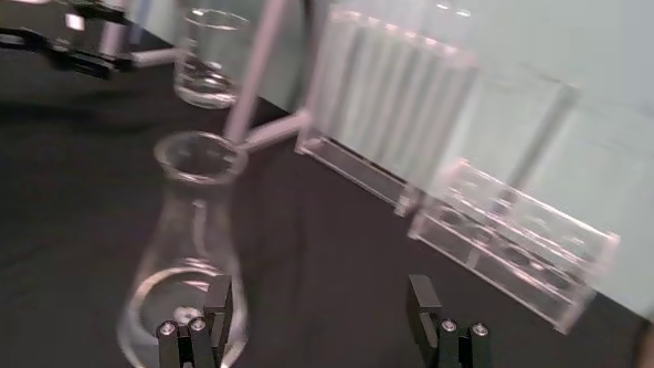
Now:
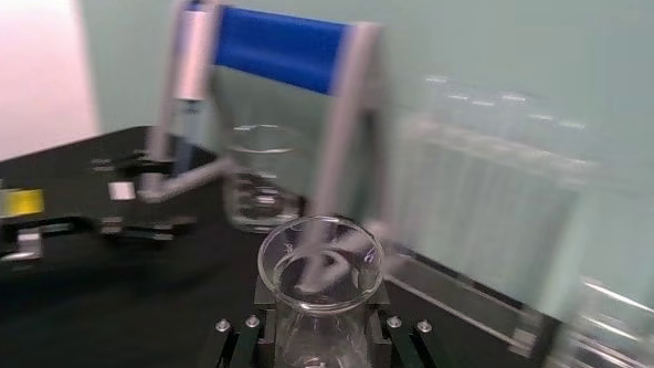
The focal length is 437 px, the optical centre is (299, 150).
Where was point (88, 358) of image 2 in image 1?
[30, 162]
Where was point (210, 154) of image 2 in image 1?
[167, 43]
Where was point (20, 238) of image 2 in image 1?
out of view
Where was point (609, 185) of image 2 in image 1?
[490, 81]
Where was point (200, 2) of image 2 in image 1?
out of view
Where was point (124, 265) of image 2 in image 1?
[71, 108]
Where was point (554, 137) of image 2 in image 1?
[450, 28]
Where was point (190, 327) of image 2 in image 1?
[124, 157]
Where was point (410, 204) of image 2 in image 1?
[332, 87]
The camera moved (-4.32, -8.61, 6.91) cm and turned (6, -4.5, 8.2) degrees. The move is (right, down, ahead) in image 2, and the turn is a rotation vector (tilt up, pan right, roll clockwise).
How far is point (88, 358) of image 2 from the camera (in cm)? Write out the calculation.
In image 1: (30, 162)
Lens distortion: small
With the camera's turn undone = (30, 162) rotated by (-6, 4.5, -8.2) degrees = (80, 241)
Parallax in y = 241 − 358 = -117 px
Pixels from centre = 241 − 150 = 91 px
Depth = (focal length × move down − pixels from centre × move ahead) ÷ parallax = (437 × (-8.61) − 91 × 6.91) ÷ (-117) = (-3762.57 − 628.81) ÷ (-117) = -4391.38 ÷ (-117) = 37.5 cm
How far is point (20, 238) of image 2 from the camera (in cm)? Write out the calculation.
In image 1: out of view, so can't triangulate
Depth ≈ 33.9 cm
